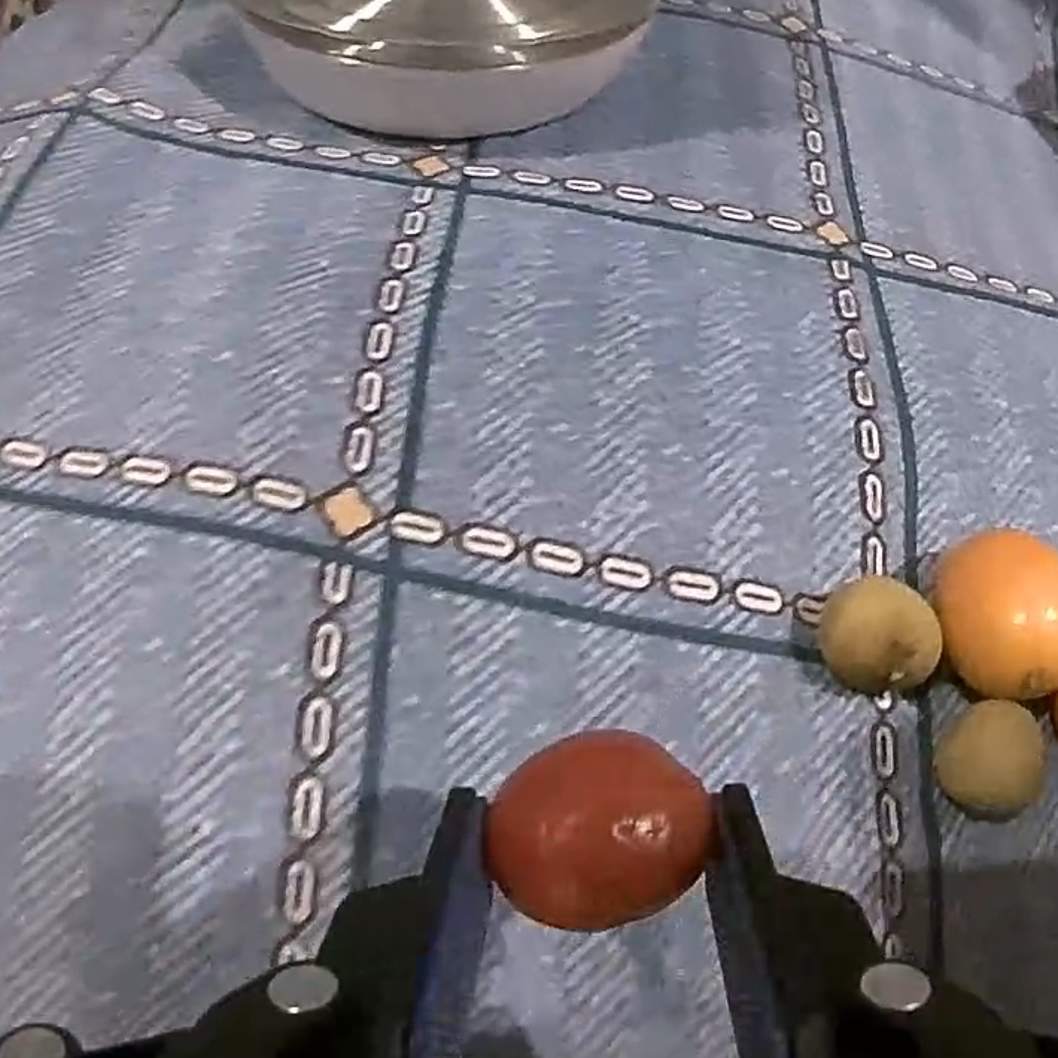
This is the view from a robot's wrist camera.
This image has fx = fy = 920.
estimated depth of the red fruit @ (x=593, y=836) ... 0.111m
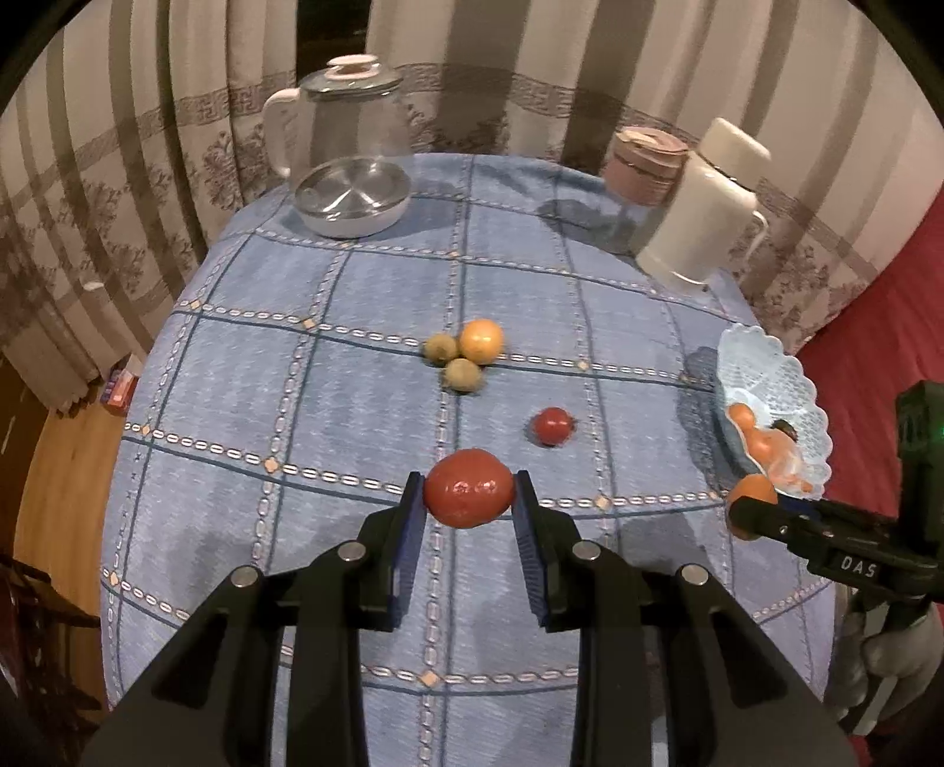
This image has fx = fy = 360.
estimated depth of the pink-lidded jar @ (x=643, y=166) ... 0.317m
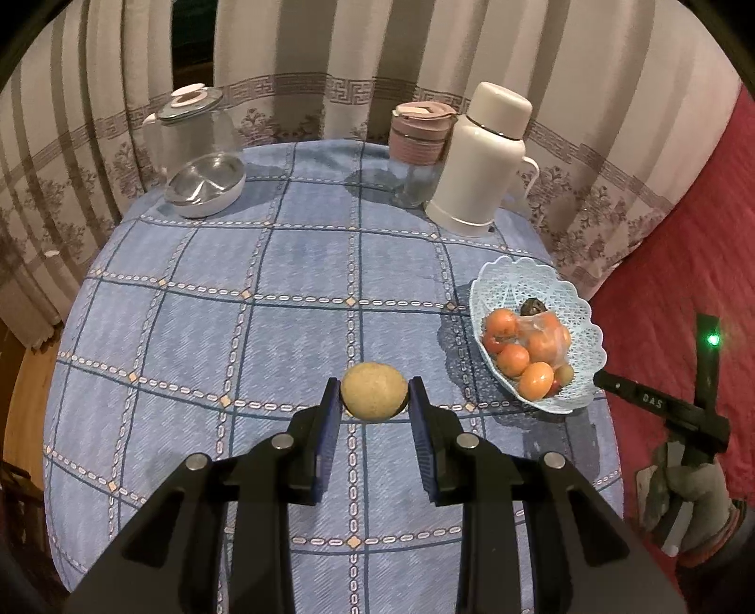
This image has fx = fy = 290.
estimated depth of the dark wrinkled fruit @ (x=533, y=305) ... 0.351m
